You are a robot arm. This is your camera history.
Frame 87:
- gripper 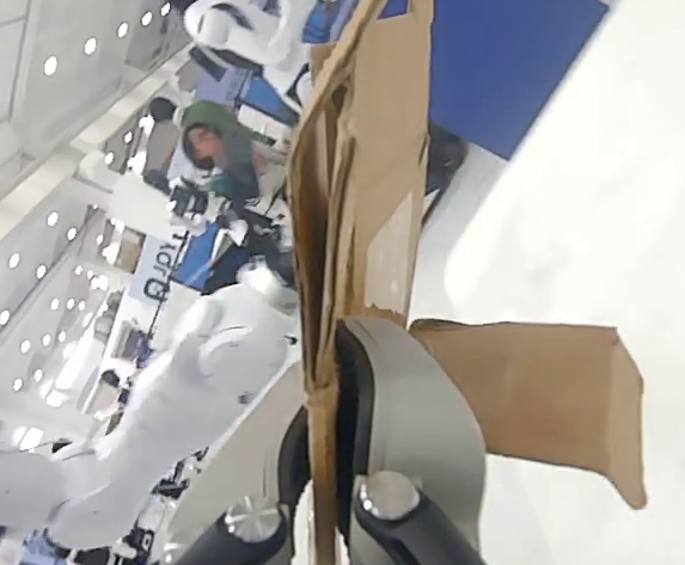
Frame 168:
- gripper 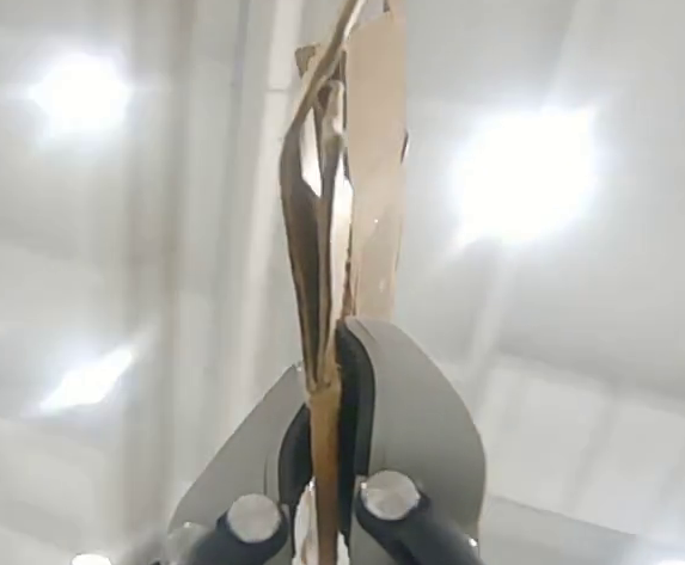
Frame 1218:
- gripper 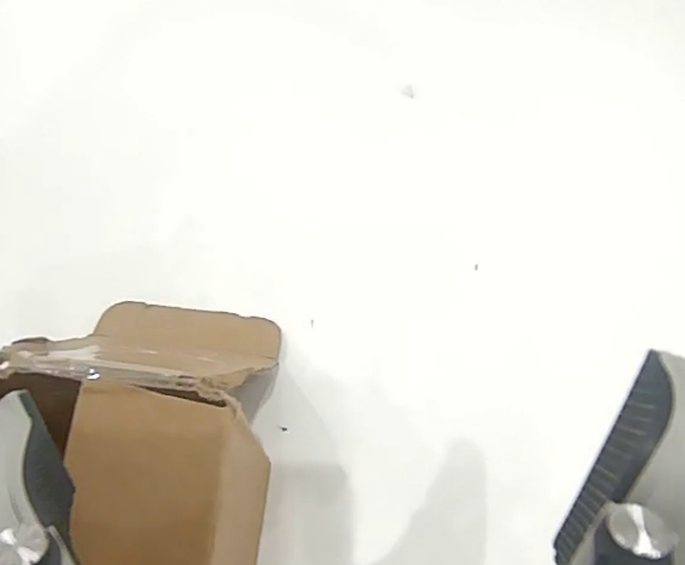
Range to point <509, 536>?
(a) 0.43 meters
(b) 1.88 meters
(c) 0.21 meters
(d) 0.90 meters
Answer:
(c)
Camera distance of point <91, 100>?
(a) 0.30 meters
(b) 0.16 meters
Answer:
(a)
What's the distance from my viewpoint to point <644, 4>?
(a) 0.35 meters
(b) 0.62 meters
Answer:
(a)
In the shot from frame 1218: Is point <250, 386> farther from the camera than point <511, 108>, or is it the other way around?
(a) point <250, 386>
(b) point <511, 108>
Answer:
(b)
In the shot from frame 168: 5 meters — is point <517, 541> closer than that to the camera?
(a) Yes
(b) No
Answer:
(a)
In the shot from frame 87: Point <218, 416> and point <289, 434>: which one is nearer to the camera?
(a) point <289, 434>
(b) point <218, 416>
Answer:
(a)
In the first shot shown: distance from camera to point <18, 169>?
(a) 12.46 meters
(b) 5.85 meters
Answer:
(b)
